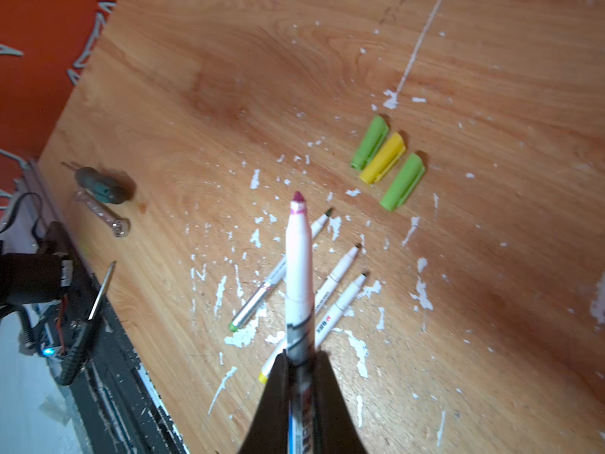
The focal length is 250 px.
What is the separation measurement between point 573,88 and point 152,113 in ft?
1.419

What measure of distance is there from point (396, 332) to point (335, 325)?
0.148ft

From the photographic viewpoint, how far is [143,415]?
276mm

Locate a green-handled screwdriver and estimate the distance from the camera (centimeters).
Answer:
(103, 188), 32.2 centimeters

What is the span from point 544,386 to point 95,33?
0.787 metres

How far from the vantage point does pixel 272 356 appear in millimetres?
218

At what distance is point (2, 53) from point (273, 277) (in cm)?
61.9

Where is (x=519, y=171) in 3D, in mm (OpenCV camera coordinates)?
(141, -34, 165)

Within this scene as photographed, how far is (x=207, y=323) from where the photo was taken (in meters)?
0.256

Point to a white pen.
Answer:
(299, 267)

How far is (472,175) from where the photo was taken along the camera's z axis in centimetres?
17.6

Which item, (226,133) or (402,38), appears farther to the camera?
(226,133)

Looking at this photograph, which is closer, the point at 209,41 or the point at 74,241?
the point at 209,41

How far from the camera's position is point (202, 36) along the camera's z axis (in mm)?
329

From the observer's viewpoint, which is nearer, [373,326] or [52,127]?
[373,326]

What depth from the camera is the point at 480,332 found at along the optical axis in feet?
0.534

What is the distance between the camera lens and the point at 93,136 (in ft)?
1.358

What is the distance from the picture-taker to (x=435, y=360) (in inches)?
6.72

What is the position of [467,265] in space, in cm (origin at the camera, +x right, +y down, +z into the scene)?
(10.9, 2.3, 17.0)
